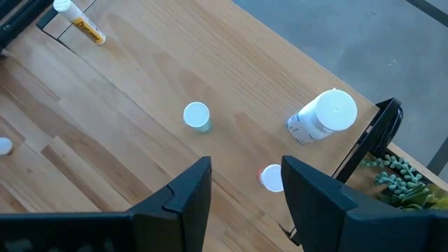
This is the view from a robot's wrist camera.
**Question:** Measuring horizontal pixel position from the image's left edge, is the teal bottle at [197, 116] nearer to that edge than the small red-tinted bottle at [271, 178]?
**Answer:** yes

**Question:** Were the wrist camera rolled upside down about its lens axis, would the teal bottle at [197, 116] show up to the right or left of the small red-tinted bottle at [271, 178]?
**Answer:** right

